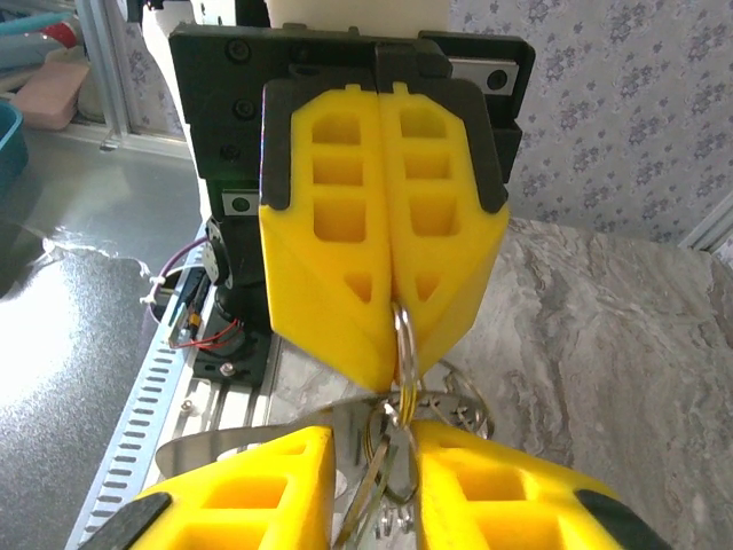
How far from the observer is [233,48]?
0.113 metres

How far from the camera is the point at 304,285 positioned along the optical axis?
8.5 centimetres

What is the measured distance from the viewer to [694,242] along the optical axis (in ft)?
2.725

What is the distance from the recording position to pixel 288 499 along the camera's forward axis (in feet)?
0.208

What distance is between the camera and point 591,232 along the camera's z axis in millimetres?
750

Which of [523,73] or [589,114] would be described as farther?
[589,114]

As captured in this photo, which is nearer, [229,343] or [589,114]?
[229,343]

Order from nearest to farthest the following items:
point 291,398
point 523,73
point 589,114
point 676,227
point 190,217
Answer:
point 523,73
point 291,398
point 190,217
point 589,114
point 676,227

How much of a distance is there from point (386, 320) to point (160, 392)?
1.365ft

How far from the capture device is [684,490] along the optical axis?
46.4cm

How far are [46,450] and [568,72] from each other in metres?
0.743

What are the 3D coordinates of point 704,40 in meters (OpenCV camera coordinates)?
(0.446, -0.311, 0.587)

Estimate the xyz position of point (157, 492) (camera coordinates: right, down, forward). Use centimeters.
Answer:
(-3.1, 3.2, 6.6)

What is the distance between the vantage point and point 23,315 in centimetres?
44.9

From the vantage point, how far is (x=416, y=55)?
112 millimetres

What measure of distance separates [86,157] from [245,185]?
61.0 cm

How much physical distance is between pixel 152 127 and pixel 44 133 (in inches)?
5.71
